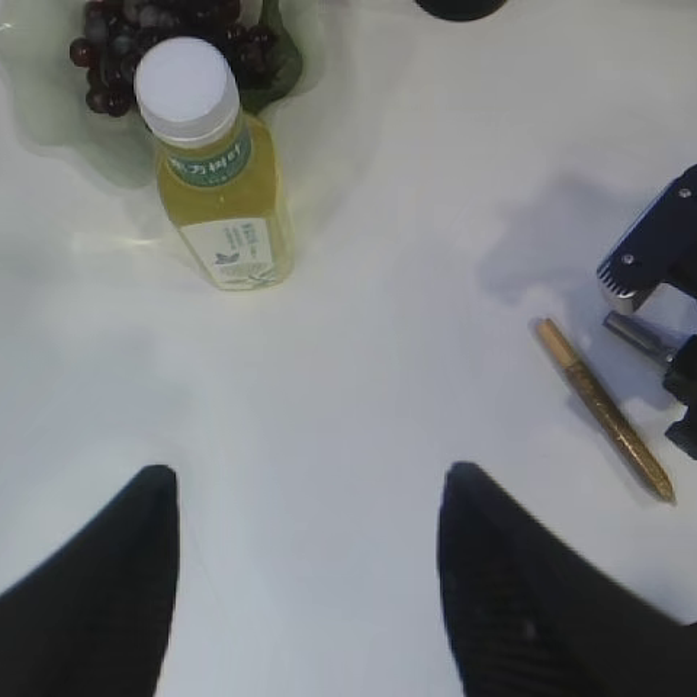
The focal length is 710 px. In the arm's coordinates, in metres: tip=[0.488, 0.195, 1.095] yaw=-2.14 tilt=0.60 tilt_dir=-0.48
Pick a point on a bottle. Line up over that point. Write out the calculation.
Bottle: pixel (218, 177)
Where the gripper would land: (333, 500)
Gap right in the picture ≈ -0.049 m
Gap up in the picture ≈ 0.144 m
Picture right, in the arm's axes = (cos(yaw), sin(yaw)) = (cos(-2.14), sin(-2.14)) = (-0.539, -0.842)
Picture up, in the arm's axes = (-sin(yaw), cos(yaw)) = (0.842, -0.539)
Move = gap right × picture right + gap up × picture up = -0.049 × (-0.539, -0.842) + 0.144 × (0.842, -0.539) = (0.148, -0.036) m
New position = tip + move = (0.488, 0.195) + (0.148, -0.036) = (0.636, 0.159) m
Distance to move = √(0.148² + (-0.036)²) = 0.152 m
Already lined up (within 0.02 m)? 0.152 ≥ 0.02, so no
